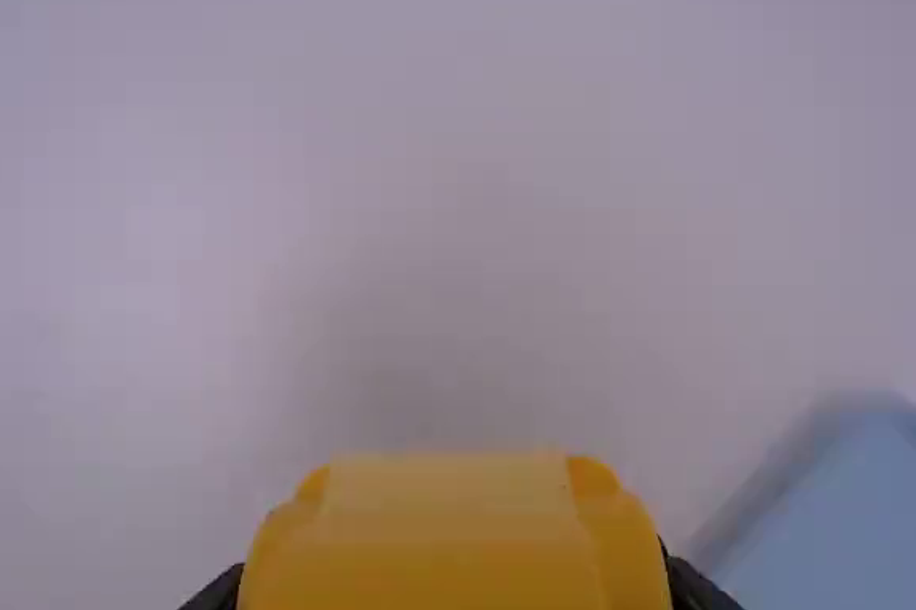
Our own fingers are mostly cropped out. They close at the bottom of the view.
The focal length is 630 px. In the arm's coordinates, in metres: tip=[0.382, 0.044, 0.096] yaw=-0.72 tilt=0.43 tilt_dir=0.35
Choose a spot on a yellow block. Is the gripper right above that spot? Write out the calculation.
Yellow block: at (442, 599)
Spot straight below the gripper: (463, 597)
Offset right in the picture ≈ -0.008 m
Offset up in the picture ≈ 0.012 m
Picture right, in the arm's axes = (cos(yaw), sin(yaw)) = (cos(-0.72), sin(-0.72)) = (0.752, -0.659)
Picture up, in the arm's axes = (-sin(yaw), cos(yaw)) = (0.659, 0.752)
Move = offset right * picture right + offset up * picture up = -0.008 * (0.752, -0.659) + 0.012 * (0.659, 0.752) = (0.002, 0.014) m
New position = tip + move = (0.382, 0.044) + (0.002, 0.014) = (0.384, 0.058) m
Distance to move = sqrt(0.002^2 + 0.014^2) = 0.014 m
Lined up (within 0.02 m)? 0.014 < 0.02, so yes
